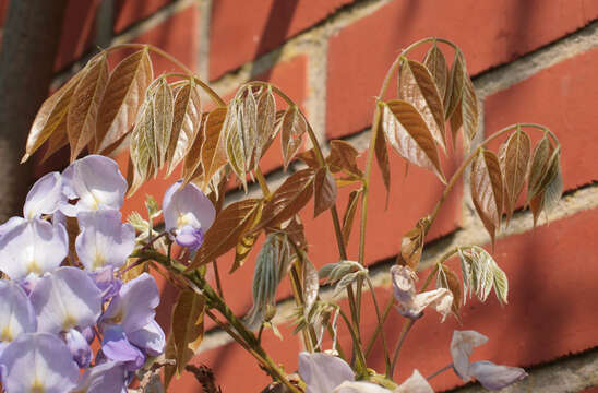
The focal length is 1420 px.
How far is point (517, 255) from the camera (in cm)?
61.9
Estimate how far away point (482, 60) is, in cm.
66.2
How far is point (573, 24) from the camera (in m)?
0.629
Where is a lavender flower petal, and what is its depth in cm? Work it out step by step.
Location: (66, 300)
Edges: (34, 308), (100, 293)
Size in pixels = √((100 − 34)² + (308 − 293)²) = 68 px
Real size ≈ 2.1 cm
Distance from the camera = focal length × real size / size in pixels = 1420 × 2.1 / 68 = 43.9 cm
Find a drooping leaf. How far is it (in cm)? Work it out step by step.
Location: (86, 104)
Edges: (71, 162), (102, 52)
Size in pixels = √((102 − 71)² + (162 − 52)²) = 114 px
Real size ≈ 4.0 cm
Distance from the camera = focal length × real size / size in pixels = 1420 × 4.0 / 114 = 49.8 cm
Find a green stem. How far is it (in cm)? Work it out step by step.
Location: (333, 215)
Edges: (272, 84), (361, 355)
Size in pixels = √((361 − 272)² + (355 − 84)²) = 285 px
Real size ≈ 9.9 cm
Distance from the camera = focal length × real size / size in pixels = 1420 × 9.9 / 285 = 49.3 cm
